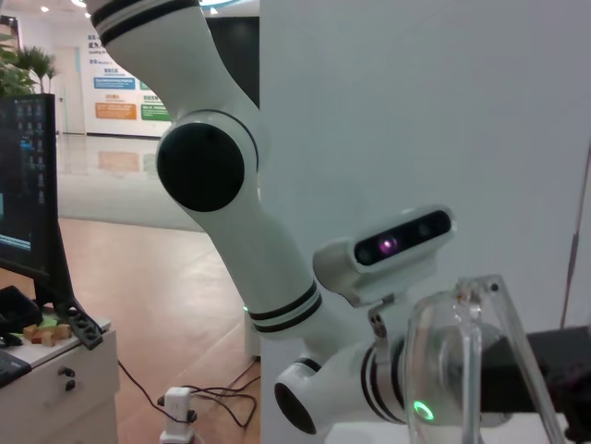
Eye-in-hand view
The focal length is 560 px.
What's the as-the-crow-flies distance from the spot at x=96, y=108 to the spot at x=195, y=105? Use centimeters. about 722 cm
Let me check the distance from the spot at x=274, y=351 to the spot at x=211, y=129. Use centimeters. about 51 cm
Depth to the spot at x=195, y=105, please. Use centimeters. about 39 cm
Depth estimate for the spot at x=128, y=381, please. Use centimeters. about 211 cm
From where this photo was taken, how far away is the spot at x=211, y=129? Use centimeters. about 36 cm
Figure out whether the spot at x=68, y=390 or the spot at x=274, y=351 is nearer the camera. the spot at x=274, y=351
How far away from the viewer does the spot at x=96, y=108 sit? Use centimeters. about 702 cm
